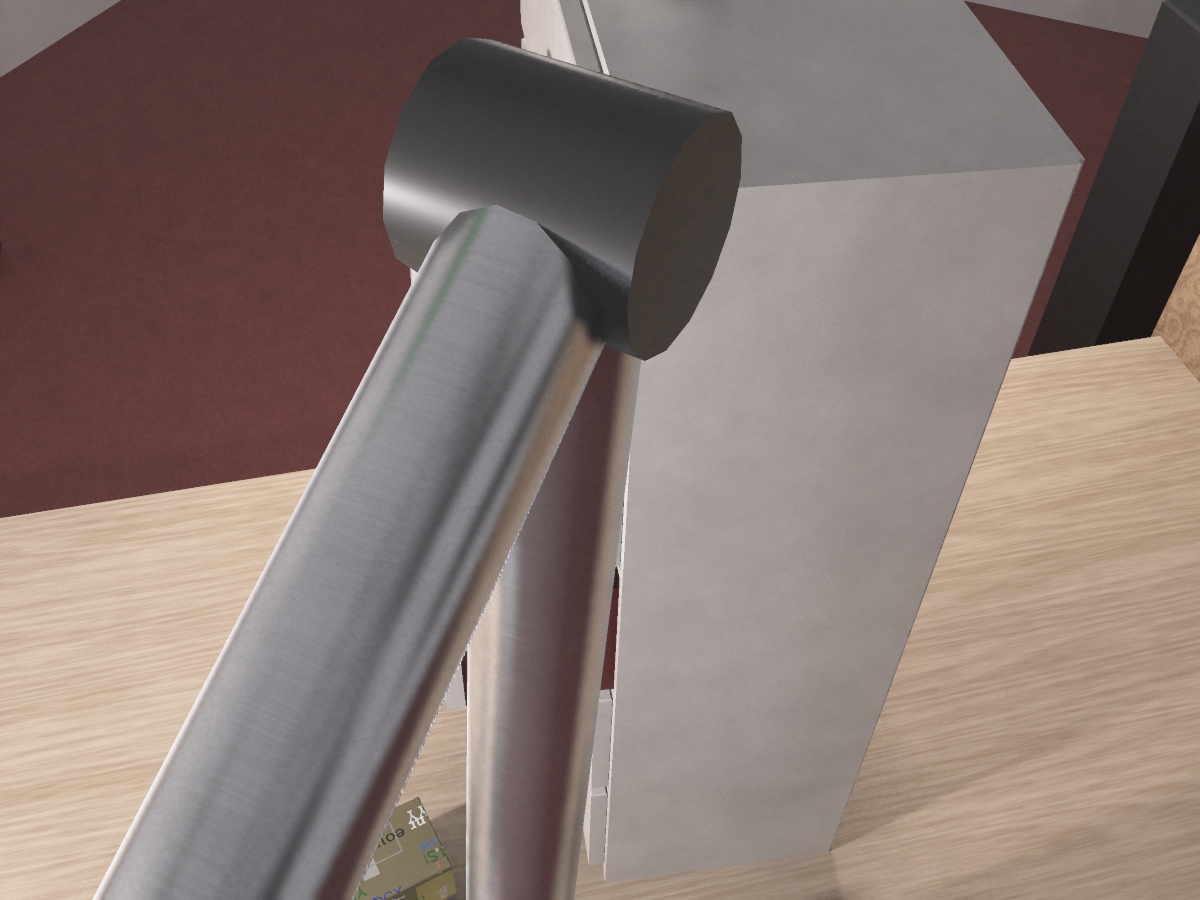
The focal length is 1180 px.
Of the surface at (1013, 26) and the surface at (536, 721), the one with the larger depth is the surface at (1013, 26).
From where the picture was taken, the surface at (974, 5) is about 3599 mm away.
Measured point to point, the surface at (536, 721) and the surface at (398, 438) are 199 mm apart.
